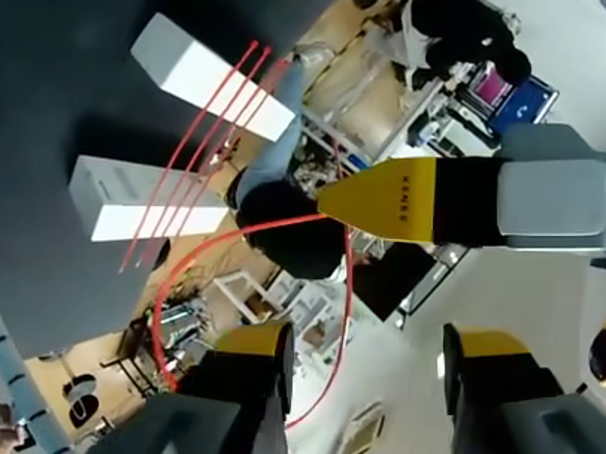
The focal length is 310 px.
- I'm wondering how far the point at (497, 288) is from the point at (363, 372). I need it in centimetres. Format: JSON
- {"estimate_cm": 264.7}
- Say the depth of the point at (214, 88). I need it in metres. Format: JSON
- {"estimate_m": 0.344}
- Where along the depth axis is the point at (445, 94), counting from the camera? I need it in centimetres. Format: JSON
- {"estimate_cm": 174.0}
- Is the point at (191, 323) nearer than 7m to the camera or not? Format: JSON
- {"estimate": true}
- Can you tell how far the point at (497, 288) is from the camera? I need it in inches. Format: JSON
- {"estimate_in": 137.5}
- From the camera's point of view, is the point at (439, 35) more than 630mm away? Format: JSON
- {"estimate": true}
